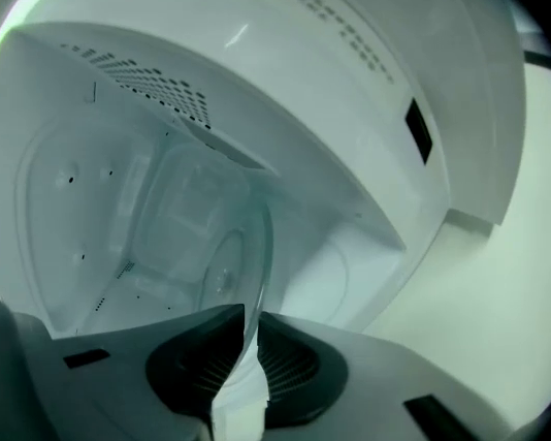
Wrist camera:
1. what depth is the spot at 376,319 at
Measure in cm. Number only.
9.6
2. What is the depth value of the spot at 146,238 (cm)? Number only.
24.1
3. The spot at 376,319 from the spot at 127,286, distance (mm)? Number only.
377
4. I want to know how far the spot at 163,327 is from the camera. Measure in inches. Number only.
2.1
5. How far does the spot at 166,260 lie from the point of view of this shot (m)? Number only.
0.270
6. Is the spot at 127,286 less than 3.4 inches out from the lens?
no
